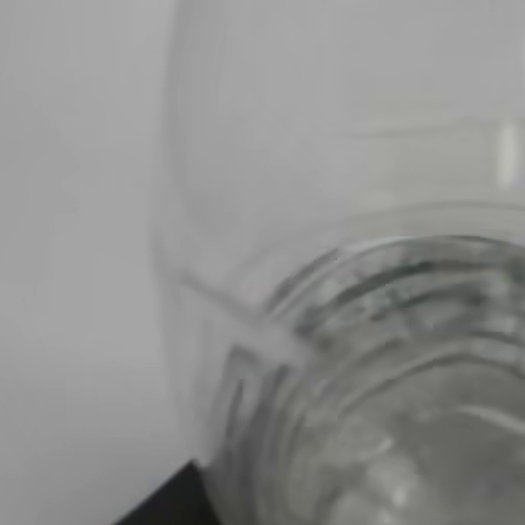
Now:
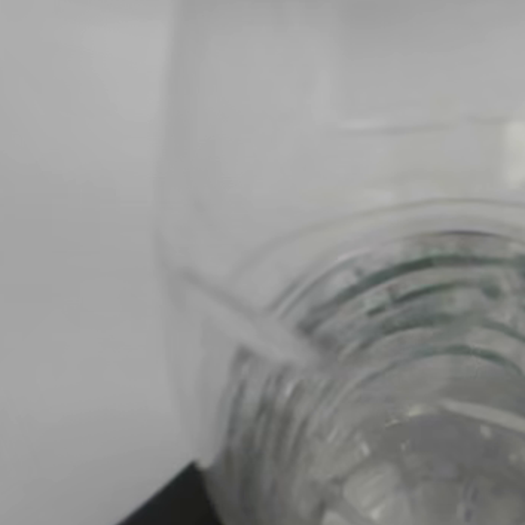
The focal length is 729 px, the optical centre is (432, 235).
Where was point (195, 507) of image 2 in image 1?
on the gripper
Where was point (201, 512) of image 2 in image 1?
on the gripper
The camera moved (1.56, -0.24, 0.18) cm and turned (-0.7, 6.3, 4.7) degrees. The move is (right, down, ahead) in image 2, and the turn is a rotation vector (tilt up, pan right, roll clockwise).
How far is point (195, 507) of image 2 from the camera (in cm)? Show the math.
Same point in image 1: it moves with the camera, so can't triangulate
Depth by eye ~ 8.6 cm
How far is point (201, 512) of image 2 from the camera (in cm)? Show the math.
Same point in image 1: it moves with the camera, so can't triangulate
Depth by eye ~ 8.5 cm
